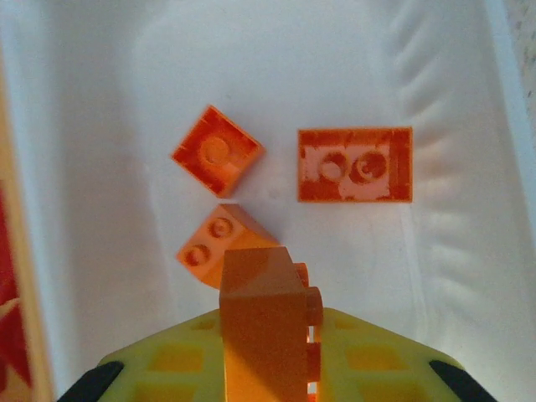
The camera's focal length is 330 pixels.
width of the orange lego at (216, 151) in scene	32 millimetres
Euclidean the orange brick at (228, 229)–the orange lego at (216, 151)	40 millimetres
